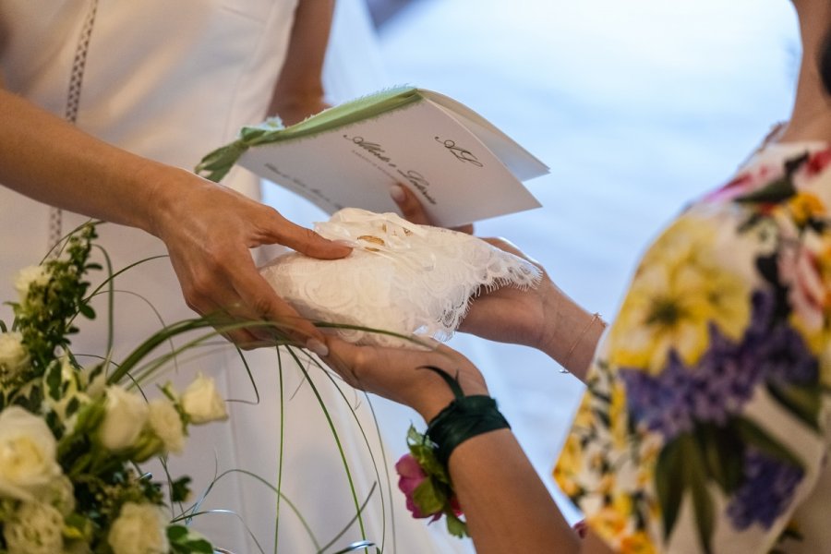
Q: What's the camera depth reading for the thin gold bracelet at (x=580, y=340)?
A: Approx. 1004 mm.
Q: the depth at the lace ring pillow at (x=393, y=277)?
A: Approx. 875 mm.
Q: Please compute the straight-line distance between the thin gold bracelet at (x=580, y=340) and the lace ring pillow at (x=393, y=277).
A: Approx. 188 mm.
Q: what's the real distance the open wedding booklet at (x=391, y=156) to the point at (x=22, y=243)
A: Approx. 308 mm.
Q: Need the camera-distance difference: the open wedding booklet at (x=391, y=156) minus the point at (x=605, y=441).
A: Approx. 235 mm.
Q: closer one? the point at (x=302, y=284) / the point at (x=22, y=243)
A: The point at (x=302, y=284).
